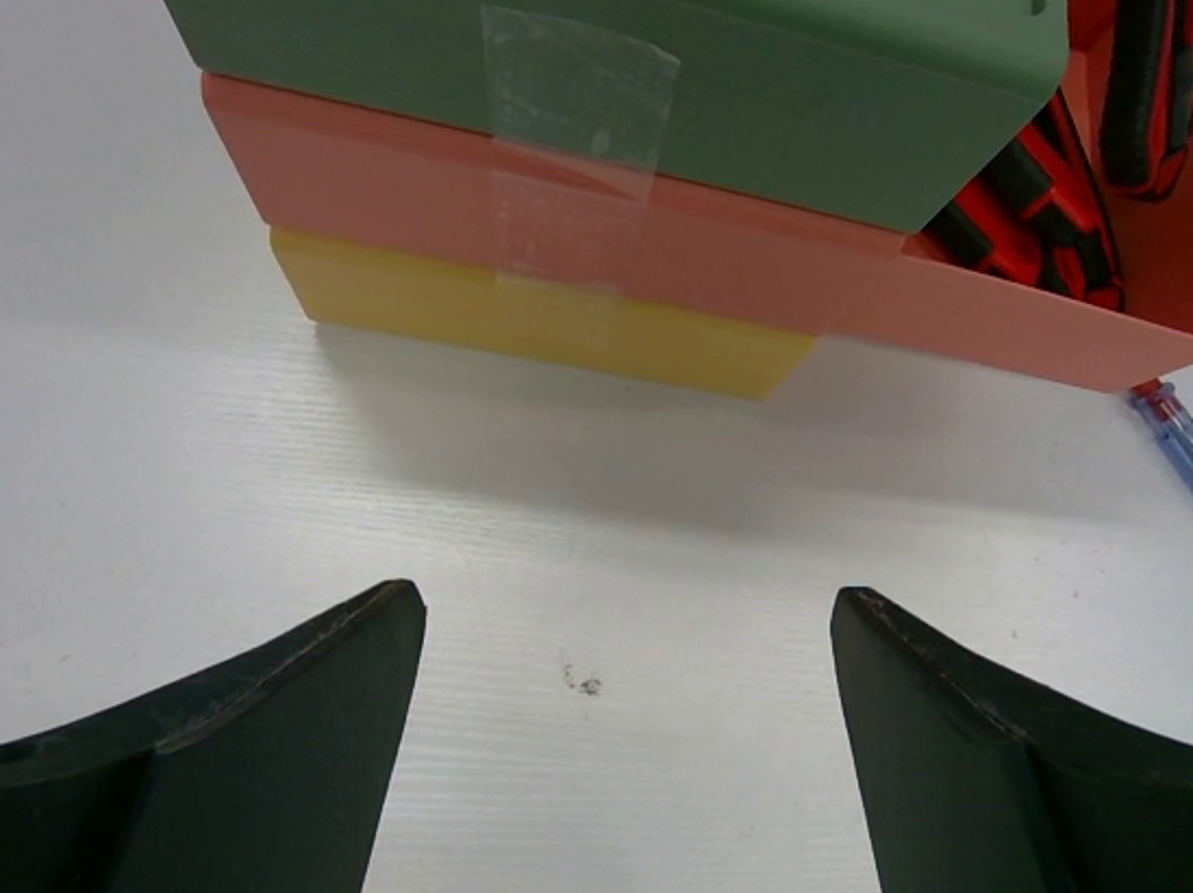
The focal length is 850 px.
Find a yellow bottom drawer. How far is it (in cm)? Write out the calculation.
Pixel: (355, 285)
Opposite edges: (284, 272), (795, 369)
Apparent size = √((795 − 284)² + (369 − 272)²) = 520 px
True size ≈ 19.5 cm
Depth = focal length × true size / apparent size = 850 × 19.5 / 520 = 31.9 cm
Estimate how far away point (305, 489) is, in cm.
33.7
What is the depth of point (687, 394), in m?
0.378
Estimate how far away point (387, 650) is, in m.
0.132
